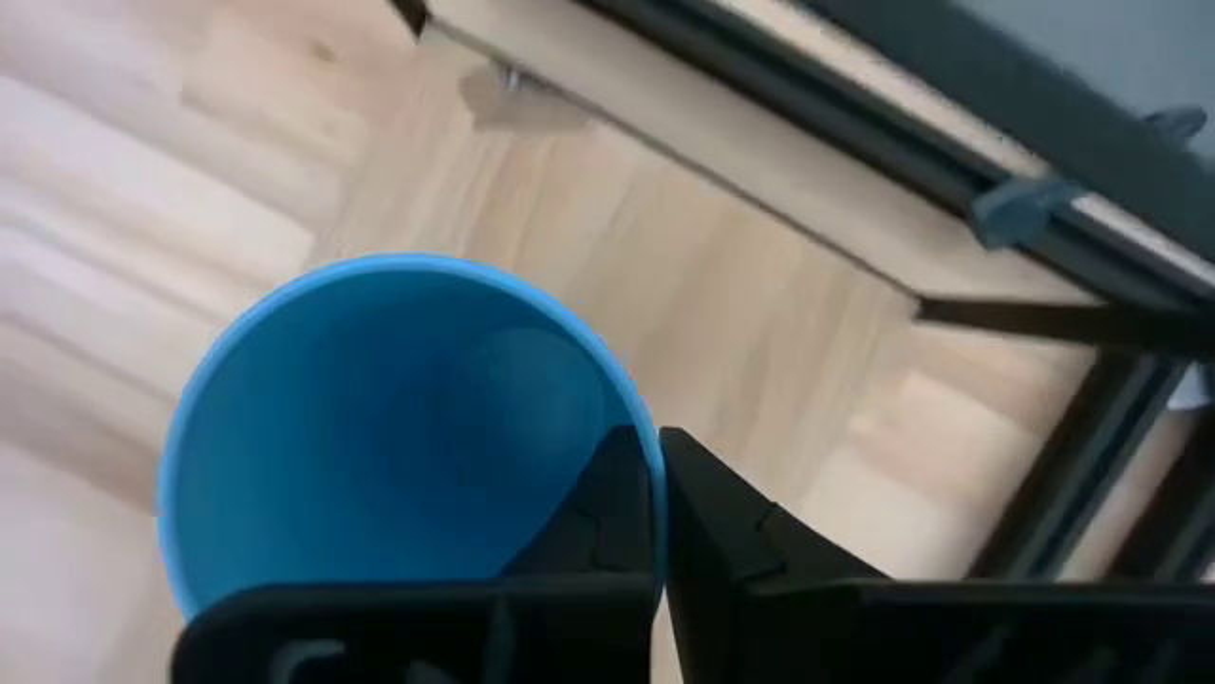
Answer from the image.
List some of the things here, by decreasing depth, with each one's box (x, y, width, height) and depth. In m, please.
black metal frame: [917, 298, 298, 63]; 0.130 m
black metal frame: [575, 0, 640, 578]; 0.079 m

